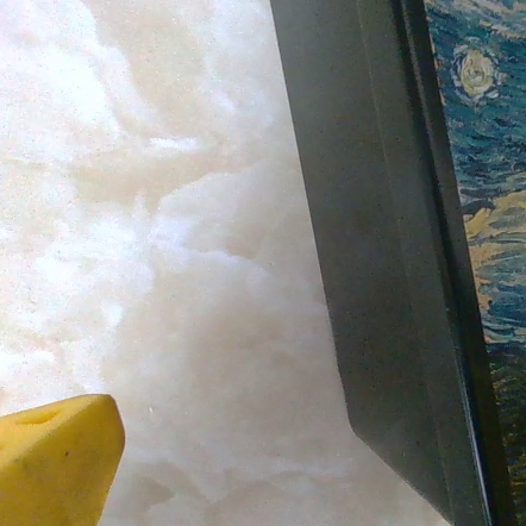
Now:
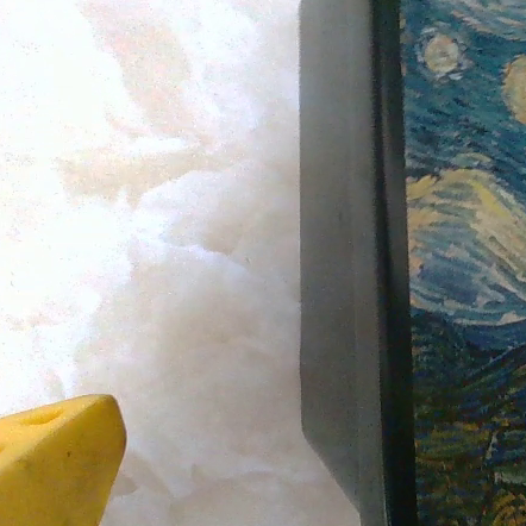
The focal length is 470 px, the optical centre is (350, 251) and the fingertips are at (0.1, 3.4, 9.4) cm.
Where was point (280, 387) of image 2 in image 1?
[308, 388]
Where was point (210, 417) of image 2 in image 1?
[239, 421]
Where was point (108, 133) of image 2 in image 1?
[120, 134]
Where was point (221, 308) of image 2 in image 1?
[248, 314]
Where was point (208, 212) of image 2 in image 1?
[229, 215]
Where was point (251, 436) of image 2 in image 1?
[280, 437]
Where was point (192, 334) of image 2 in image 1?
[219, 342]
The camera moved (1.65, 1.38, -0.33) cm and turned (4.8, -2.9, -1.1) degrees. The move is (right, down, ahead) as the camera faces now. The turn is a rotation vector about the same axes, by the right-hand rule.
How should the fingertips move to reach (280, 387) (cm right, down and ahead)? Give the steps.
In image 1: (308, 388)
Lens distortion: small
With the camera's turn undone = (308, 388) rotated by (-4.8, 2.9, 1.1) degrees = (328, 431)
Shift in x = 328 - 280 = 48 px
Pixels from centre = 328 - 350 = -22 px
Depth = (focal length * move right - pixels from centre * move ahead) / shift = (470 * 1.65 - (-22) * (-0.33)) / 48 = (775.5 - 7.26) / 48 = 768.24 / 48 = 16.0 cm
Right of the camera = (x - centre x) * depth / focal length = (280 - 350) * 16.0 / 470 = -2.4 cm
Down from the camera = (y - centre y) * depth / focal length = (387 - 251) * 16.0 / 470 = 4.6 cm
From the fingertips = (right, down, depth) - fingertips = (-2.4, 4.6, 16.0) - (0.1, 3.4, 9.4) = (-2.5, 1.2, 6.6) cm
Would the fingertips close on that exact spot? no
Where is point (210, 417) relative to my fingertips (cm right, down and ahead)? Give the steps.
In image 1: (239, 421)
Lens distortion: small
With the camera's turn undone = (239, 421) rotated by (-4.8, 2.9, 1.1) degrees = (257, 463)
Shift in x = 257 - 210 = 47 px
Pixels from centre = 257 - 350 = -93 px
Depth = (focal length * move right - pixels from centre * move ahead) / shift = (470 * 1.65 - (-93) * (-0.33)) / 47 = (775.5 - 30.69) / 47 = 744.81 / 47 = 15.8 cm
Right of the camera = (x - centre x) * depth / focal length = (210 - 350) * 15.8 / 470 = -4.7 cm
Down from the camera = (y - centre y) * depth / focal length = (417 - 251) * 15.8 / 470 = 5.6 cm
From the fingertips = (right, down, depth) - fingertips = (-4.7, 5.6, 15.8) - (0.1, 3.4, 9.4) = (-4.8, 2.2, 6.4) cm
Would the fingertips close on that exact spot? no
